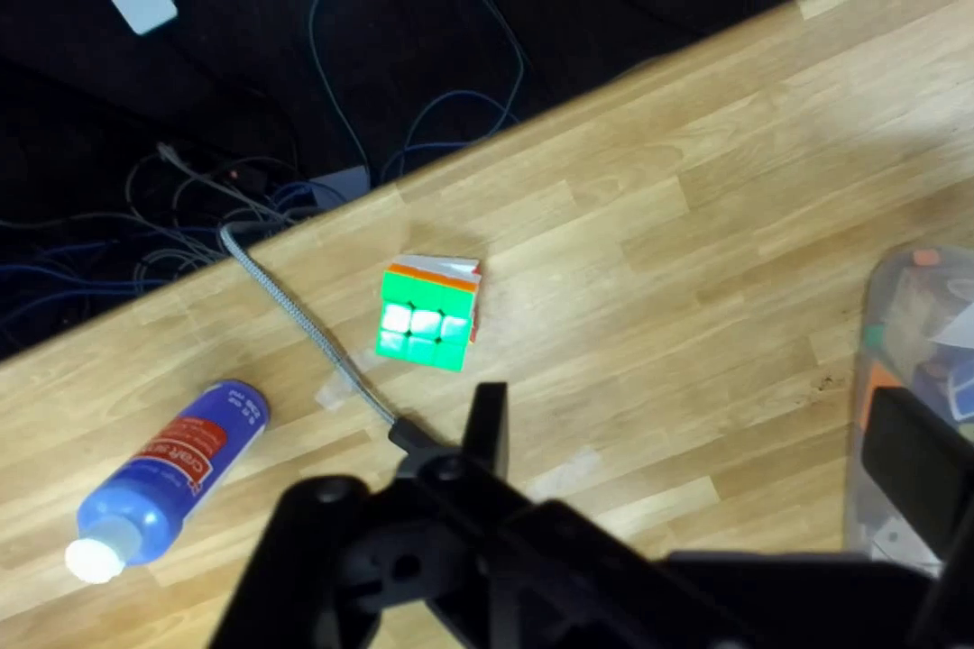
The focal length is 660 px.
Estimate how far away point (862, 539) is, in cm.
47.4
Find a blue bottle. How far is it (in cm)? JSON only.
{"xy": [133, 512], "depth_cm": 35.6}
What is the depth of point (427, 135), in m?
1.13
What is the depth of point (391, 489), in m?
0.12
